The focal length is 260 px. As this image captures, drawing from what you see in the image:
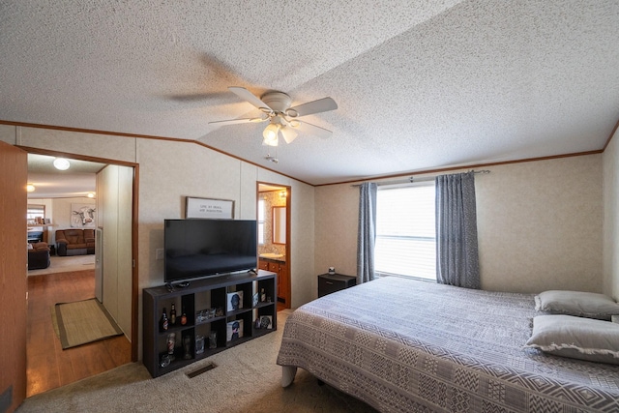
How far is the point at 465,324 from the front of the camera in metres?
2.08

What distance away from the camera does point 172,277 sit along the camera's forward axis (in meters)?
2.84

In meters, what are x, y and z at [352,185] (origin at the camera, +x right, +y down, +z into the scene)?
(0.74, -0.37, 4.50)

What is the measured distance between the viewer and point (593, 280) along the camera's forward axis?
2.70m

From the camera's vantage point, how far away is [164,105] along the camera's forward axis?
2.16m

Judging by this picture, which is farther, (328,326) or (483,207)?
(483,207)

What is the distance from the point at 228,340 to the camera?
3.19 m

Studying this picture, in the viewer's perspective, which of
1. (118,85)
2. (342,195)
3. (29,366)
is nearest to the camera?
(118,85)

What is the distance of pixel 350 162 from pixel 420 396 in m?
2.68

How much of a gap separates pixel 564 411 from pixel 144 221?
3.57 m

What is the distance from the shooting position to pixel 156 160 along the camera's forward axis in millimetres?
3016

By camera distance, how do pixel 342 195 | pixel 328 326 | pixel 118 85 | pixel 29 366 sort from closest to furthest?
pixel 118 85, pixel 328 326, pixel 29 366, pixel 342 195

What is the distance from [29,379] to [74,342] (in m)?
0.79

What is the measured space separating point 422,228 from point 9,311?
4.39 metres

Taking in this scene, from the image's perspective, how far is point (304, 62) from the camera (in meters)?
1.59

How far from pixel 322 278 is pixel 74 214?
11.8 metres

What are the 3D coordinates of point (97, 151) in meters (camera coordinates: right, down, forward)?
(-2.14, -0.56, 2.64)

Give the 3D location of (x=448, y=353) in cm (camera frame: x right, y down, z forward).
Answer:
(87, 92, 164)

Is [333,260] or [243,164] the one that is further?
[333,260]

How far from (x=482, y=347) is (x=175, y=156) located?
3.46 m

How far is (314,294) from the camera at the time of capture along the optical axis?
4965 mm

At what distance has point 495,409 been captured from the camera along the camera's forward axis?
1.36m

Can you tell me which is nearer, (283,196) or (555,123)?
(555,123)
